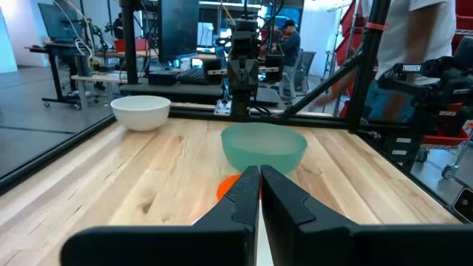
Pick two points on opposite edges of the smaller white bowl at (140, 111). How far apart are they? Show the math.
Physical size ~ 13.2 cm
Edges: (114, 113), (168, 113)
Apparent size = 168 - 114 = 54 px
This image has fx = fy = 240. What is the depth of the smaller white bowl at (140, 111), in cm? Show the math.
Distance from the camera = focal length * physical size / apparent size = 240 * 13.2 / 54 = 58.7 cm
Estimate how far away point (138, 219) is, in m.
0.338
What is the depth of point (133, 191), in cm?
39.7
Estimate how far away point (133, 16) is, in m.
1.054
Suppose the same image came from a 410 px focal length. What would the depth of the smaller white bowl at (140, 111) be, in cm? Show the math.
Distance from the camera = focal length * physical size / apparent size = 410 * 13.2 / 54 = 100.2 cm
